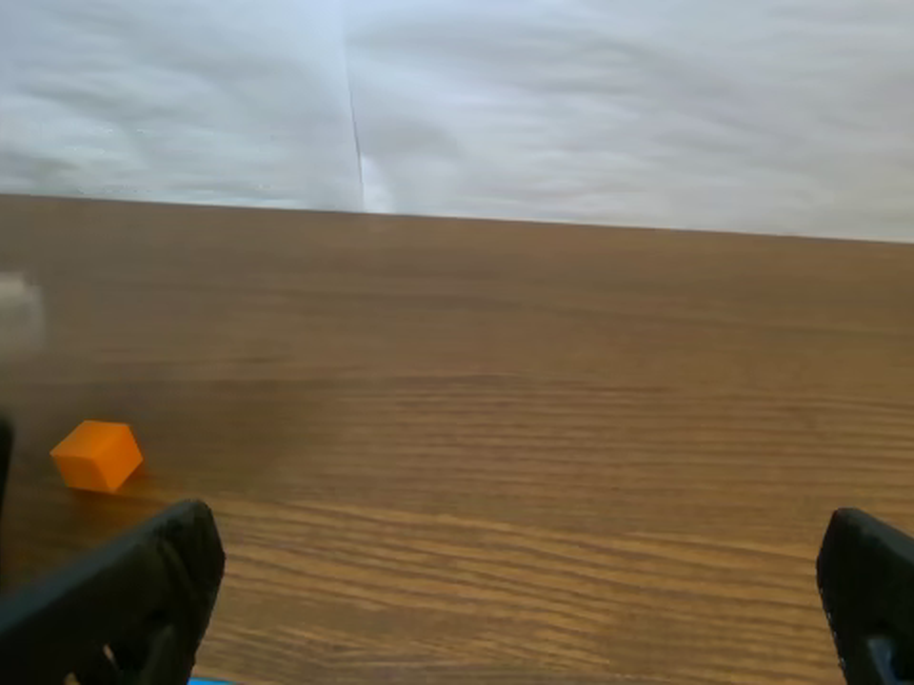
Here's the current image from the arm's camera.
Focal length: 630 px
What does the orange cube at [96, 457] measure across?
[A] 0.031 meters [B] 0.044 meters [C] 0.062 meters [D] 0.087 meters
B

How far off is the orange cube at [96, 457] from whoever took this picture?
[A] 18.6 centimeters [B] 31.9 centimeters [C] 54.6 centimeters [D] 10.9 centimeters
B

